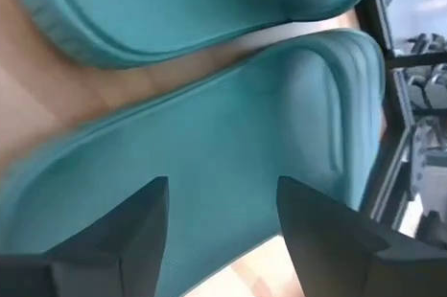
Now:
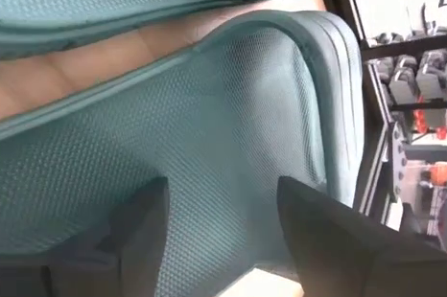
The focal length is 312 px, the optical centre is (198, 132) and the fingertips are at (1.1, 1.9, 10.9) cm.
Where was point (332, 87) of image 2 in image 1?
[352, 98]
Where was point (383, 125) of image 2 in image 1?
[404, 129]
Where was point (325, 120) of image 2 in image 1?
[345, 122]
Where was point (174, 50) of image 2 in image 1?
[232, 62]
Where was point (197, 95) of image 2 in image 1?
[248, 96]
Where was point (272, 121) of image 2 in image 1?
[304, 120]
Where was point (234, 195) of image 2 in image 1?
[266, 178]
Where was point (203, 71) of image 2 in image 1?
[255, 78]
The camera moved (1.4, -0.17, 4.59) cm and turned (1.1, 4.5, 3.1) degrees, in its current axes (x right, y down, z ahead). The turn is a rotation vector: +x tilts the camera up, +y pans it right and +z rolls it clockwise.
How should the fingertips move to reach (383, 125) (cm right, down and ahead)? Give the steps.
In image 1: (404, 129)
Lens distortion: small, but the point shifts too little to triangulate reliably
Depth by eye ≈ 31.0 cm
Right of the camera = (x − centre x) × depth ÷ focal length = (383 − 198) × 31.0 ÷ 312 = 18.4 cm
Down from the camera = (y − centre y) × depth ÷ focal length = (125 − 132) × 31.0 ÷ 312 = -0.7 cm
Offset = (right, down, depth) − fingertips = (18.4, -0.7, 31.0) − (1.1, 1.9, 10.9) = (17.3, -2.6, 20.1) cm
Is that point where the fingertips would close? no
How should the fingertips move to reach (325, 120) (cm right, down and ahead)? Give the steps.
In image 1: (345, 122)
Lens distortion: small, but the point shifts too little to triangulate reliably
Depth by eye ≈ 11.0 cm
Right of the camera = (x − centre x) × depth ÷ focal length = (325 − 198) × 11.0 ÷ 312 = 4.5 cm
Down from the camera = (y − centre y) × depth ÷ focal length = (120 − 132) × 11.0 ÷ 312 = -0.4 cm
Offset = (right, down, depth) − fingertips = (4.5, -0.4, 11.0) − (1.1, 1.9, 10.9) = (3.4, -2.3, 0.1) cm
Is that point where the fingertips would close? no
